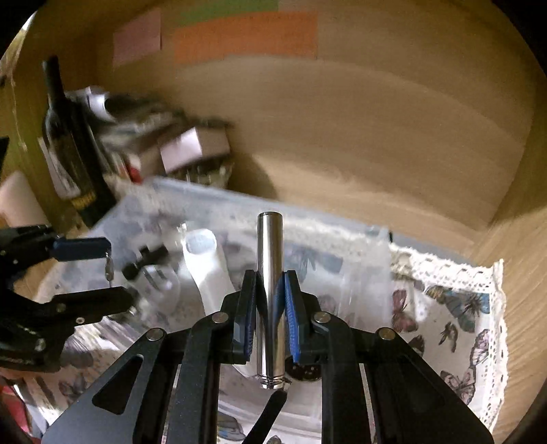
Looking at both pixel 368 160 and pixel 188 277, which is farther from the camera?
pixel 368 160

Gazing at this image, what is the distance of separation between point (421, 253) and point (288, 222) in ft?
0.587

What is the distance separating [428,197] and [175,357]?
1.043 feet

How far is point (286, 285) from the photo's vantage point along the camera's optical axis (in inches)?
4.11

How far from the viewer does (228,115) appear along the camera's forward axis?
26.6cm

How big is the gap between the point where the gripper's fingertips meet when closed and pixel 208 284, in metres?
0.066

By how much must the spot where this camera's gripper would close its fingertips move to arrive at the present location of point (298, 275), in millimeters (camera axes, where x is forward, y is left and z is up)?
(86, -31, -15)

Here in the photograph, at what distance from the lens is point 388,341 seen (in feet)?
0.198

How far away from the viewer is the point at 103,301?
0.284ft

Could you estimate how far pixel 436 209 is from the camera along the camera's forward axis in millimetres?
232

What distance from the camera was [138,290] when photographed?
0.616ft

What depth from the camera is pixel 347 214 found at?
0.300 metres

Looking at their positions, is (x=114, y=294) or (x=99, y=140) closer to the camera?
(x=114, y=294)

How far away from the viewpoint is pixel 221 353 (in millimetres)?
63

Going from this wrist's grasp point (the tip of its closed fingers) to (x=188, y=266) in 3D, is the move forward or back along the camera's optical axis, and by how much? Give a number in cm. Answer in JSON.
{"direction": "forward", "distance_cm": 5.4}

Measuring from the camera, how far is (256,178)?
12.58 inches

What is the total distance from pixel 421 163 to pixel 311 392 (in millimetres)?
277

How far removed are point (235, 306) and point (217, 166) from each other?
0.734ft

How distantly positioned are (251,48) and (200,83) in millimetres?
94

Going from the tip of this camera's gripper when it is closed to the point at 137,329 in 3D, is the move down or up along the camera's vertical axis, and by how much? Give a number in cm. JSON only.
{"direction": "down", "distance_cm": 6.3}

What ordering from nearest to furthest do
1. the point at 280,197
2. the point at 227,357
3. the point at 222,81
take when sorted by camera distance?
the point at 227,357
the point at 222,81
the point at 280,197

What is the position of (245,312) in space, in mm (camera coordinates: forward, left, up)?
(80, 9, -35)

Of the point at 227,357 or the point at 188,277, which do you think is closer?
the point at 227,357

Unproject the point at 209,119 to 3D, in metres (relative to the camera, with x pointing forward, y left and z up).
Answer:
(0.278, 0.086, 0.160)

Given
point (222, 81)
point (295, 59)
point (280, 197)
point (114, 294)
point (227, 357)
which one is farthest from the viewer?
point (280, 197)

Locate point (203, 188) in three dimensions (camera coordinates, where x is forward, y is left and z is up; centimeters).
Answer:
(19.9, 6.3, 3.7)

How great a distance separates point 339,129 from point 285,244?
6.07 inches
